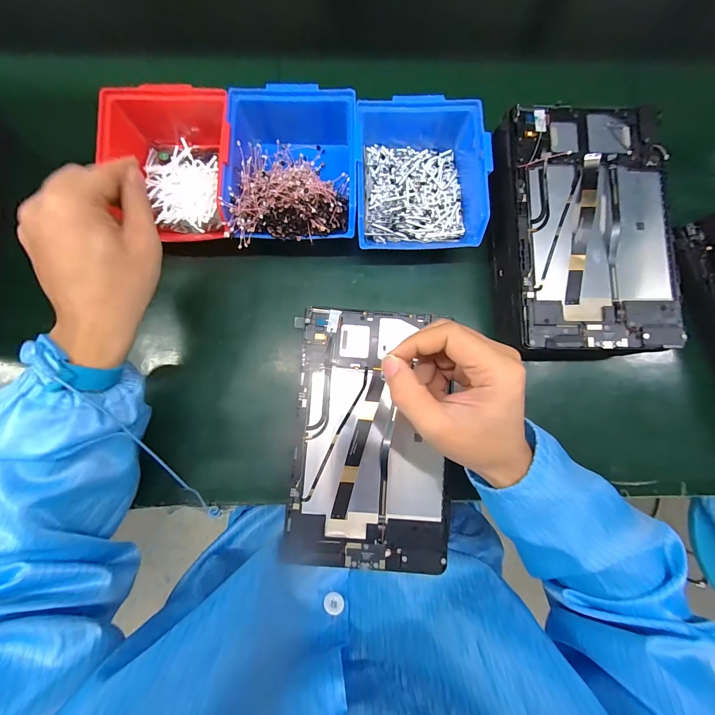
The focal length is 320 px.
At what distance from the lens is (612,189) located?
31.4cm

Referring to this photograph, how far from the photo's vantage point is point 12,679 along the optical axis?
19.9cm

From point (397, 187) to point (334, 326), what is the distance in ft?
0.569

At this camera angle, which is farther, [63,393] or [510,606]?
[510,606]

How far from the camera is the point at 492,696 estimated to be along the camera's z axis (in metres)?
0.238

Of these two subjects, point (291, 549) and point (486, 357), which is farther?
point (291, 549)

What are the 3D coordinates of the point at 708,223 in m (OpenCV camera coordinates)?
(0.370, -0.141, 0.342)

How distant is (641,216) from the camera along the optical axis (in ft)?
1.035

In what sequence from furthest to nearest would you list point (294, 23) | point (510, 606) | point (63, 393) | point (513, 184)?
point (294, 23) > point (513, 184) > point (510, 606) > point (63, 393)

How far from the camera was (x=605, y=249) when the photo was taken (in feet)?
1.020

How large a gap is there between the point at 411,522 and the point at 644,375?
0.960ft

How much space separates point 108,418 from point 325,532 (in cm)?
20.4

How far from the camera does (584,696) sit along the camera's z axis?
0.682 ft

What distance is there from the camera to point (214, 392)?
1.134 feet

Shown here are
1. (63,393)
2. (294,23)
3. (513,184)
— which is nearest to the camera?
(63,393)

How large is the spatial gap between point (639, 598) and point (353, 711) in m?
0.233

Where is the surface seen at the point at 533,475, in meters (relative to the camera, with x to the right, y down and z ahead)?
(0.124, 0.083, 0.229)

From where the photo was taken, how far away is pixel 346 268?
1.174 feet

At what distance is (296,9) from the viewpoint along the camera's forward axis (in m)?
0.809

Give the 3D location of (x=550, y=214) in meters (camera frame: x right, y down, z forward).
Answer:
(0.187, -0.138, 0.315)

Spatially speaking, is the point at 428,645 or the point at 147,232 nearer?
the point at 147,232

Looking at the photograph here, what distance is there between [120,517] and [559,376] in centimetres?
45.6

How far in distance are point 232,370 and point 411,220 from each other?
0.252 m
